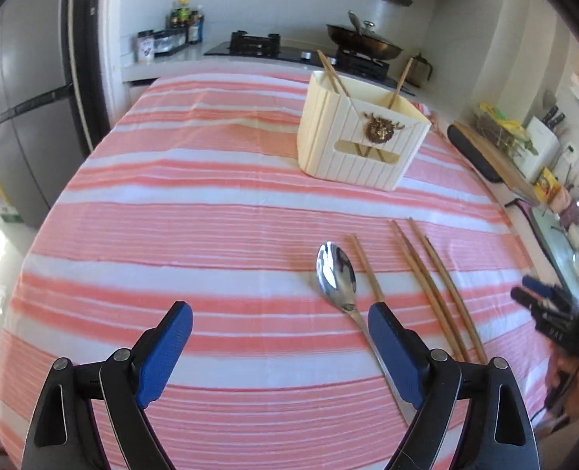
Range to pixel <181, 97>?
44.2 centimetres
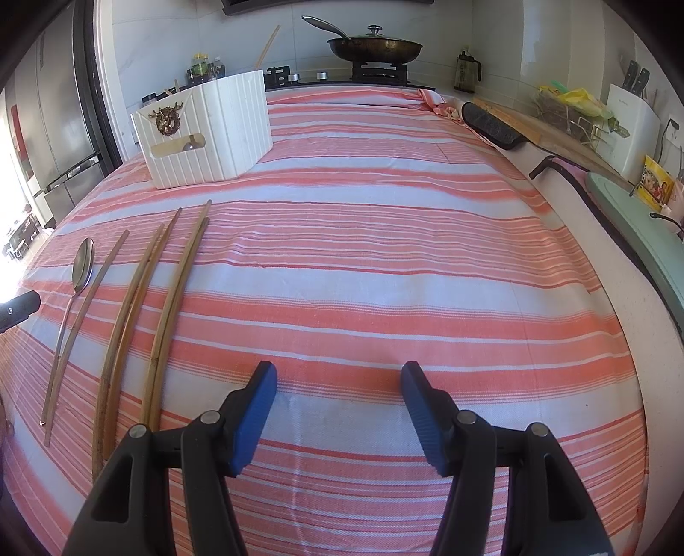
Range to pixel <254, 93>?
23.6 centimetres
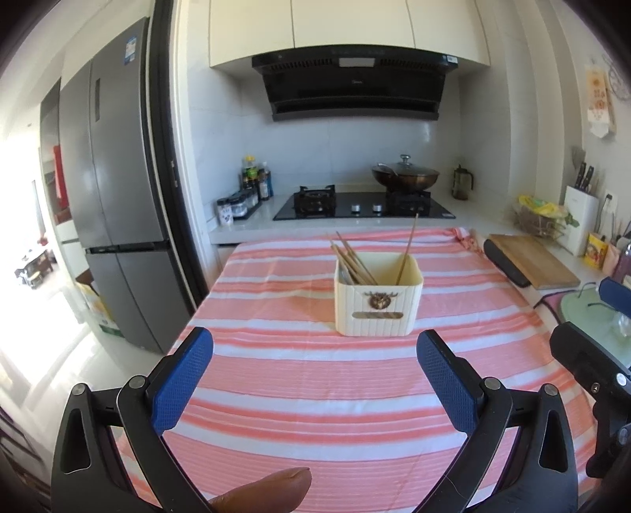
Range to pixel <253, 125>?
119.9 centimetres
